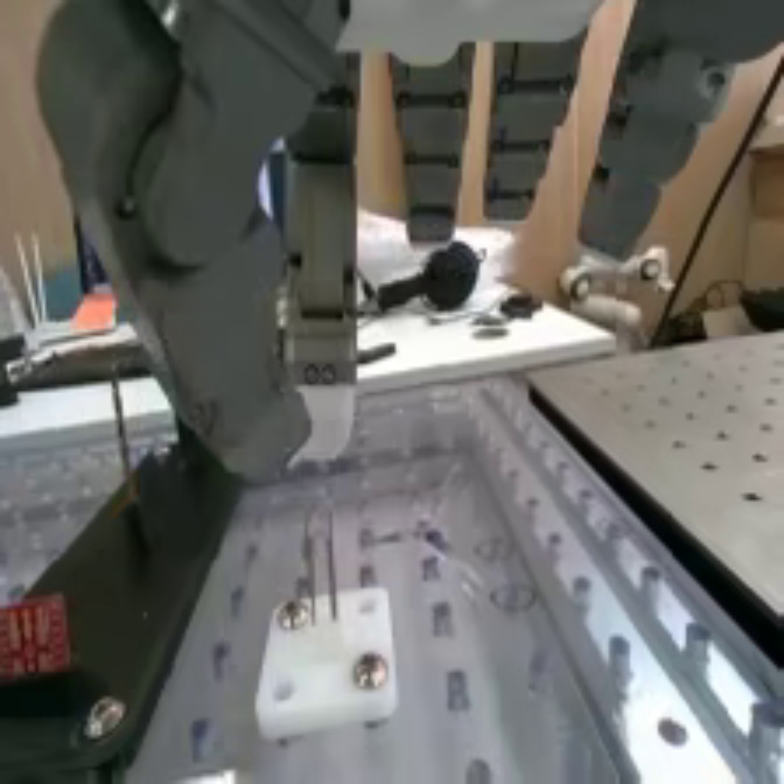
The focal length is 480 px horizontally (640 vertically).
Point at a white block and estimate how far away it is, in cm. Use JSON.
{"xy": [302, 694], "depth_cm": 13.4}
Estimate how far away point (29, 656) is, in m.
0.14
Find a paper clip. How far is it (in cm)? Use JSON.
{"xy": [334, 568], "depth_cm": 18.1}
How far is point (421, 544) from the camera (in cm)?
19.9
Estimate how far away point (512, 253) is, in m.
1.12
